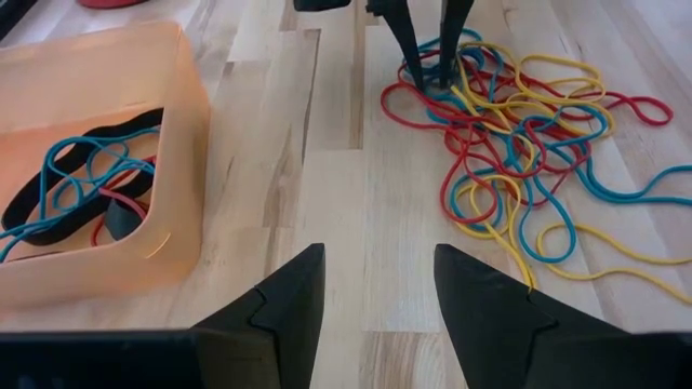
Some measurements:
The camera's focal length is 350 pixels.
| sideways offset of the orange translucent bin at [82, 81] from fingertips (centimetres; use signs: + is right) | -22.4 |
| the orange translucent bin at [82, 81] up/down from approach axis (gripper frame) (centimetres; count up as positive) | 4.8 |
| the orange translucent bin at [82, 81] forward offset from the fingertips along the approach axis (centimetres) | 19.5 |
